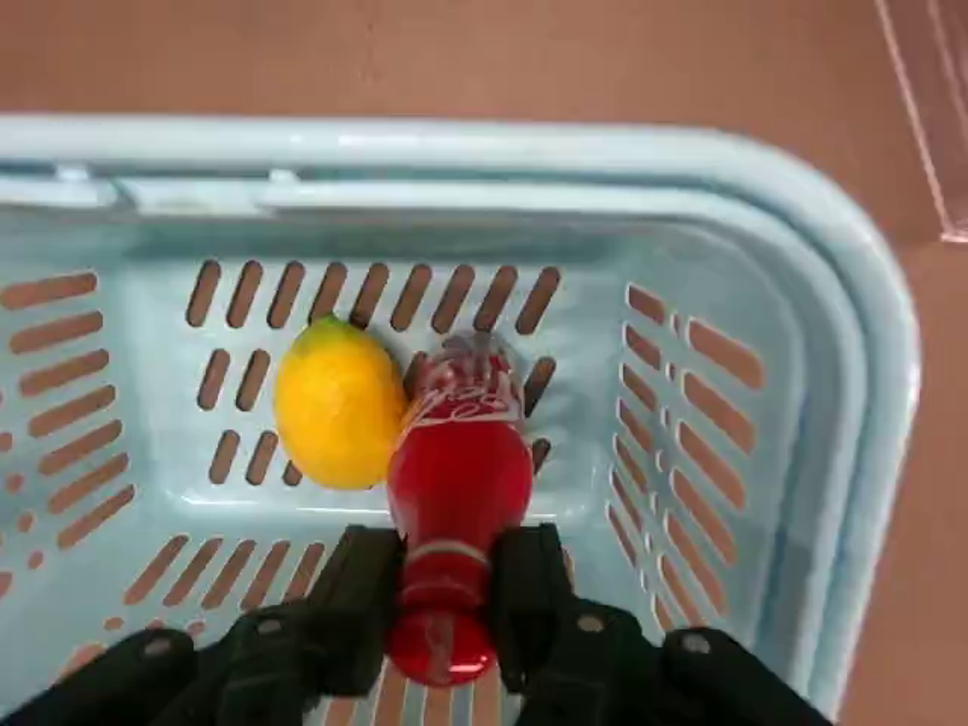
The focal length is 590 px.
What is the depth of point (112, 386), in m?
0.299
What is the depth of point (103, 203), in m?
0.125
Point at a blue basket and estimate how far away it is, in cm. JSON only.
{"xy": [741, 226], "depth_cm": 11.9}
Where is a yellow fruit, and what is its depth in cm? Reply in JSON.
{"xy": [338, 403], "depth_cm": 26.2}
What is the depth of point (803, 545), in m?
0.145
